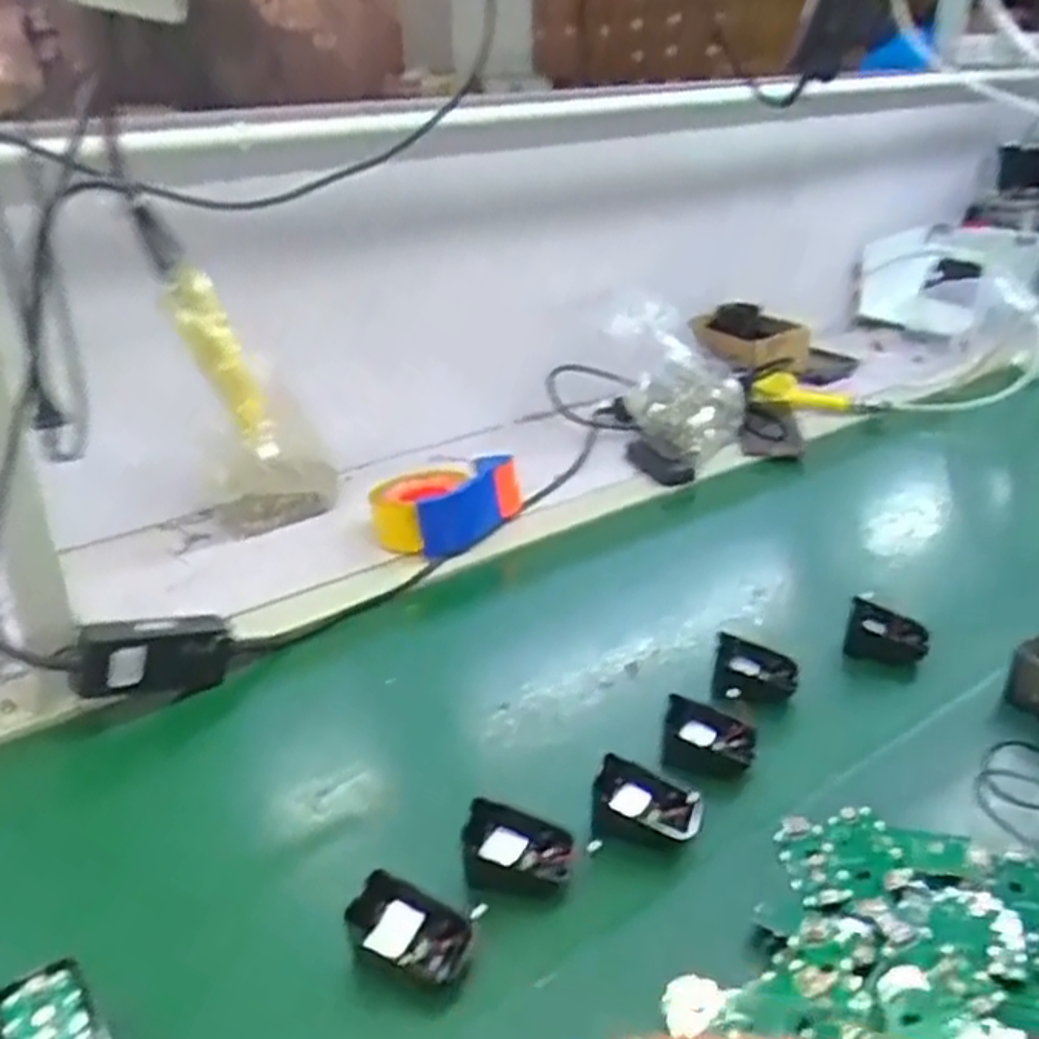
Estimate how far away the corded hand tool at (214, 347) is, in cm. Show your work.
Opposite edges: (144, 201), (268, 459)
Real size parallel to the image plane ≈ 10.1 cm
Size in the image = √((268 - 144)² + (459 - 201)²) = 286 px
Focal length ≈ 940 px
Distance from the camera = focal length × real size / size in the image = 940 × 10.1 / 286 = 33.2 cm
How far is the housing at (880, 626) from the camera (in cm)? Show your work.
Opposite edges: (846, 626), (929, 642)
Real size parallel to the image plane ≈ 6.9 cm
Size in the image = √((929 - 846)² + (642 - 626)²) = 85 px
Distance from the camera = focal length × real size / size in the image = 940 × 6.9 / 85 = 76.3 cm
